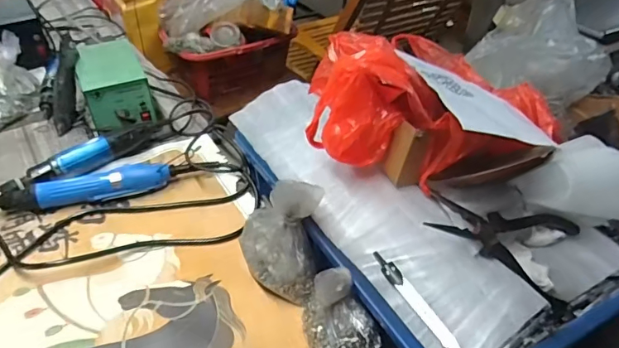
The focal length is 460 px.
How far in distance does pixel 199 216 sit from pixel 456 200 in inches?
12.88

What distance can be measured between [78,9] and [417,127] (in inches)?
43.65

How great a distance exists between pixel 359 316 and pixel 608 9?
1.221 meters

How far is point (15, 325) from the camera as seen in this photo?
46.8 centimetres

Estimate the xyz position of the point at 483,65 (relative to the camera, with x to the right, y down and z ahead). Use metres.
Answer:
(0.275, -0.170, 0.729)

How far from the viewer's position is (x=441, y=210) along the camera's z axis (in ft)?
1.474

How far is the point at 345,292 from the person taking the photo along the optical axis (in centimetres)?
41.3

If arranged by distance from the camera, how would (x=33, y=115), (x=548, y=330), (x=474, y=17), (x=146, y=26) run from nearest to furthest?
(x=548, y=330), (x=33, y=115), (x=146, y=26), (x=474, y=17)

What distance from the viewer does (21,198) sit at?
590 mm

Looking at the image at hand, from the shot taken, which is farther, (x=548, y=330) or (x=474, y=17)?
(x=474, y=17)

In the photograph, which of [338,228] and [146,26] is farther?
[146,26]

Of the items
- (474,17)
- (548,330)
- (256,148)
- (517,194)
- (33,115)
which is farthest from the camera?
(474,17)

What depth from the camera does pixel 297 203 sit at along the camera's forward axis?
18.09 inches

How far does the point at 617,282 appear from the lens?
45.8 cm

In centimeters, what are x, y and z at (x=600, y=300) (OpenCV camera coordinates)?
(27.4, 11.9, 43.5)

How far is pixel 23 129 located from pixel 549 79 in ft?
2.785

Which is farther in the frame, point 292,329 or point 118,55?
point 118,55

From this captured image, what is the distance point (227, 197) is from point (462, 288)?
1.129 feet

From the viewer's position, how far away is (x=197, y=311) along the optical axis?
1.597ft

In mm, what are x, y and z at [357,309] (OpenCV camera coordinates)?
(45, 125, 425)

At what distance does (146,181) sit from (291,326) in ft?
0.938

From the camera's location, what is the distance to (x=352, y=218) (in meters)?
0.478

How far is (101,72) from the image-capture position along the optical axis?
703 millimetres
